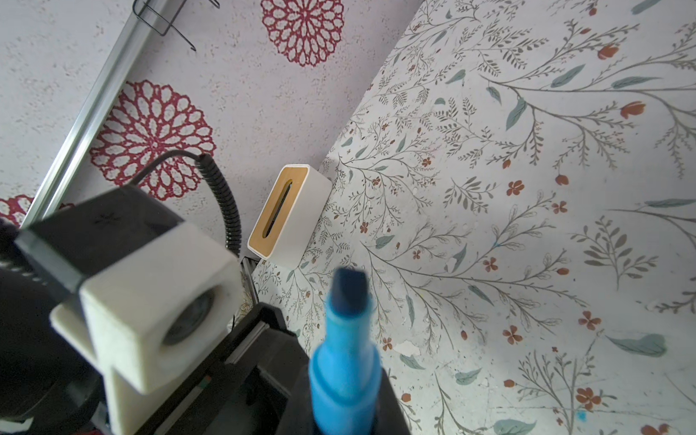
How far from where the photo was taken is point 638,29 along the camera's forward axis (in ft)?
0.895

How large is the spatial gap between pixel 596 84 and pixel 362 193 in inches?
11.84

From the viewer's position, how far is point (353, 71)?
65.3cm

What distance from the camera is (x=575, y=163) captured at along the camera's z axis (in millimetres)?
264

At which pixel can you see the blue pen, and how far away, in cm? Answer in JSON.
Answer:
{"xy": [347, 370], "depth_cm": 5.8}

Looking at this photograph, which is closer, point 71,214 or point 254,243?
point 71,214

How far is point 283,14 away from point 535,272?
0.583 metres

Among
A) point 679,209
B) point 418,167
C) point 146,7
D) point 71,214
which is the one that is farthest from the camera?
point 146,7

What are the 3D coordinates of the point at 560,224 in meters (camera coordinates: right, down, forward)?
(0.187, 0.006, 0.252)

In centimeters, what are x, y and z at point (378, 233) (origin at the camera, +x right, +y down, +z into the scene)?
(4.4, 2.2, 40.7)

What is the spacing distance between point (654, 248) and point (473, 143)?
194mm

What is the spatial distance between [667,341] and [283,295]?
0.467m

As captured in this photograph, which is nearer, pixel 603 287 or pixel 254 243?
pixel 603 287

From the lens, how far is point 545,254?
0.824 ft

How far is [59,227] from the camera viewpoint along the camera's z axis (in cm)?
6.8

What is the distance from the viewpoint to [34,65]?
16.76 inches

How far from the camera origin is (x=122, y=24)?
0.452 meters

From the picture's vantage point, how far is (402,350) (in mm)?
309
